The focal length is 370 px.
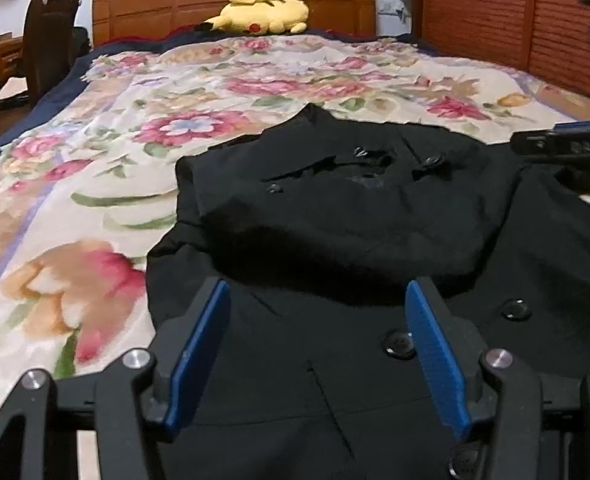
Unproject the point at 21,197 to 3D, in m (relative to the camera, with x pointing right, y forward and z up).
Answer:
(-0.388, 0.421, 0.043)

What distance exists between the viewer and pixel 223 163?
439mm

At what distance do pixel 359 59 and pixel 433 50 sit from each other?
0.448m

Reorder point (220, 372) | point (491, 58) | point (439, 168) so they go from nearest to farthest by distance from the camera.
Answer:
1. point (220, 372)
2. point (439, 168)
3. point (491, 58)

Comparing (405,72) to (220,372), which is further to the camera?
(405,72)

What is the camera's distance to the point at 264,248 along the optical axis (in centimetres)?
28.9

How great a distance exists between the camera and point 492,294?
25.8 cm

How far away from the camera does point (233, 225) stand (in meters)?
0.297

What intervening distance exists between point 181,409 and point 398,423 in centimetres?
14.7

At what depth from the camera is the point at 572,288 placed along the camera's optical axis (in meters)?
0.242

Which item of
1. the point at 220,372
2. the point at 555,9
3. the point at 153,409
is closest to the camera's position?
the point at 153,409

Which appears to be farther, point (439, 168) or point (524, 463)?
point (439, 168)

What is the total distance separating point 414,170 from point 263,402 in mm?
332

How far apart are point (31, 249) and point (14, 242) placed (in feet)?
0.126

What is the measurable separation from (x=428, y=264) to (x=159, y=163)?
1.272 feet

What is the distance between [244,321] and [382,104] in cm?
60.7

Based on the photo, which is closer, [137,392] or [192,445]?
[137,392]

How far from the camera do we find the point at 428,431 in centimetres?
17.3

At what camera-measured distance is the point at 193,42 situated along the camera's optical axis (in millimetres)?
1367

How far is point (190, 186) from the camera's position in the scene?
0.379 m

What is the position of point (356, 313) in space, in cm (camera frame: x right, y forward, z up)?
(4.2, 25.7, -5.2)

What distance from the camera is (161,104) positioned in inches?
30.02

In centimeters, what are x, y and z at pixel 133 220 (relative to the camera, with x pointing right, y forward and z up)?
(-17.5, 37.6, 1.7)
